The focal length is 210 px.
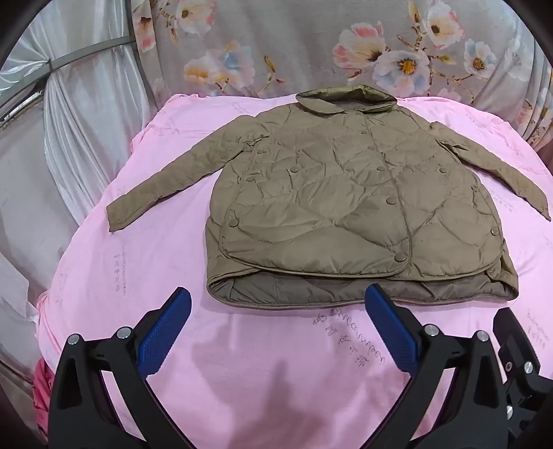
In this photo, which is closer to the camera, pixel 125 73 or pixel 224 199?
pixel 224 199

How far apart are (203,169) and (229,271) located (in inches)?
10.96

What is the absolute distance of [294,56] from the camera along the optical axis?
52.3 cm

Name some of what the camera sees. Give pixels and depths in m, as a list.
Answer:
- quilted jacket (345, 207): 0.267 m

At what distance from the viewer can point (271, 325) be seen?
0.205 metres

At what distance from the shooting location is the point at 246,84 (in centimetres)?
64.0

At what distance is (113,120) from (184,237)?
51.4cm

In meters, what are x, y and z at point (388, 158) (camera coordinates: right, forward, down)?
(0.199, 0.327, -0.117)

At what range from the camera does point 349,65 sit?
516mm

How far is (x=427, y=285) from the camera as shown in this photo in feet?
0.573

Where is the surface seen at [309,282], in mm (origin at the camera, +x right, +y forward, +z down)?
(33, 201, 57)

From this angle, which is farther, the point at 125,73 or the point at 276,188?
the point at 125,73

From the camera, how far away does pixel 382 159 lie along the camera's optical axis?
32.8cm

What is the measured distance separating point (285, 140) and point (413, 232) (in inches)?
12.17

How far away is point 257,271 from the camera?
0.222 m

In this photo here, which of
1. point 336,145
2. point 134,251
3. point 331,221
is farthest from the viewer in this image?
point 336,145

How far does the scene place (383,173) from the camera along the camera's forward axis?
0.961 feet

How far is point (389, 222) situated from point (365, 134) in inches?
11.19
